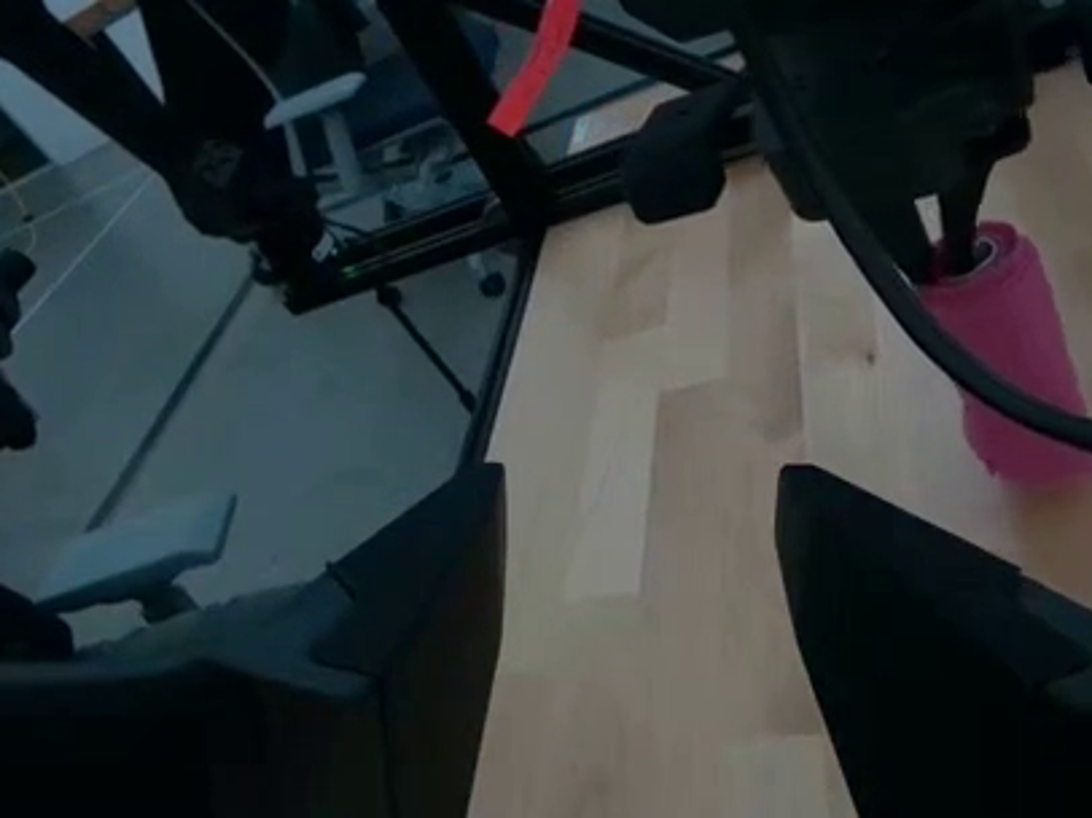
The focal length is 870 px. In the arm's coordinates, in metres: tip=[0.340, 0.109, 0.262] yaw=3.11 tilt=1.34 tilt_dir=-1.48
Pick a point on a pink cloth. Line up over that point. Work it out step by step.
Pink cloth: at (993, 305)
Going straight down, the gripper lands: below the image
Offset right in the image ≈ 0.089 m
Offset up in the image ≈ 0.186 m
Image right, in the arm's axes = (cos(yaw), sin(yaw)) = (cos(3.11), sin(3.11)) = (-1.000, 0.032)
Image up, in the arm's axes = (-sin(yaw), cos(yaw)) = (-0.032, -1.000)
Move = offset right × image right + offset up × image up = 0.089 × (-1.000, 0.032) + 0.186 × (-0.032, -1.000) = (-0.095, -0.183) m
New position = tip + move = (0.340, 0.109) + (-0.095, -0.183) = (0.245, -0.074) m
Distance to move = √((-0.095)² + (-0.183)²) = 0.206 m
Lined up before moving (within 0.02 m)? 0.206 ≥ 0.02, so no
